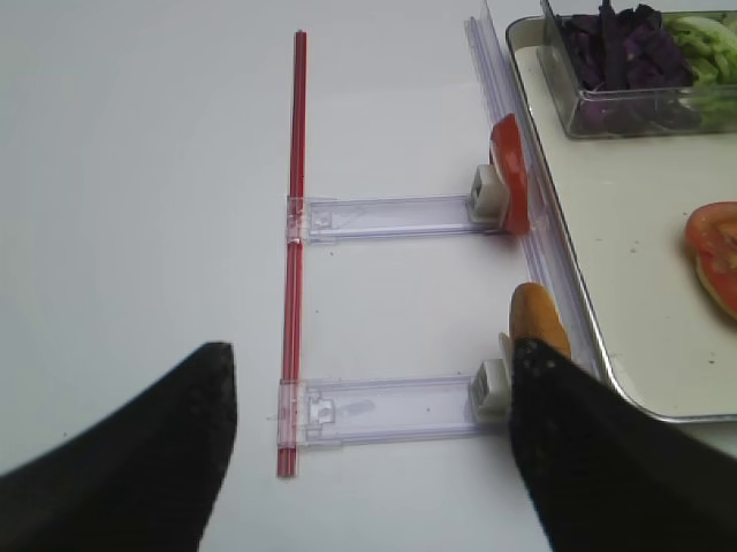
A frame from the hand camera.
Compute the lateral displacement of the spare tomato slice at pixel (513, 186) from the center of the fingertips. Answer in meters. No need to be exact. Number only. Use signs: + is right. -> +0.09
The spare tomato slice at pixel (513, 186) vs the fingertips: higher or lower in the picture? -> higher
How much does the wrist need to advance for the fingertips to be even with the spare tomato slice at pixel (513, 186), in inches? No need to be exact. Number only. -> 10
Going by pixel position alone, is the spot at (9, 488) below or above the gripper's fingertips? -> below
